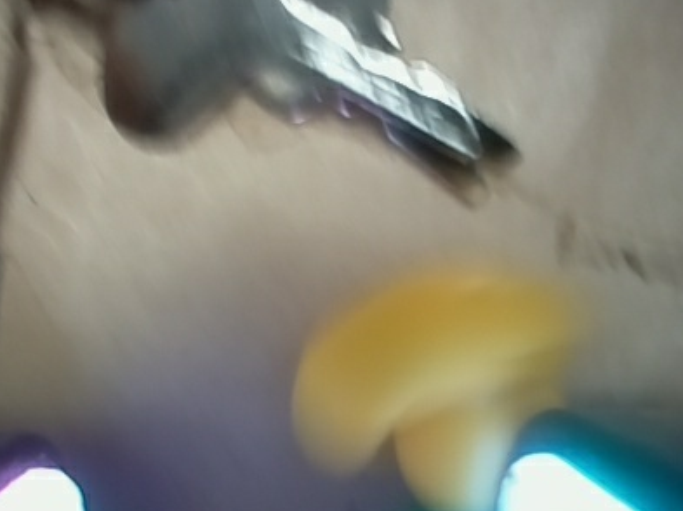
The estimated depth of the point at column 179, row 369 from the camera is seventy-eight millimetres.
From the look of it, the point at column 188, row 459 is seventy-eight millimetres from the camera.
Relative to the camera, the point at column 336, row 315 sits at a depth of seventy-eight millimetres.
Going straight from the point at column 336, row 315 to the point at column 245, row 447 covers twenty-two millimetres.
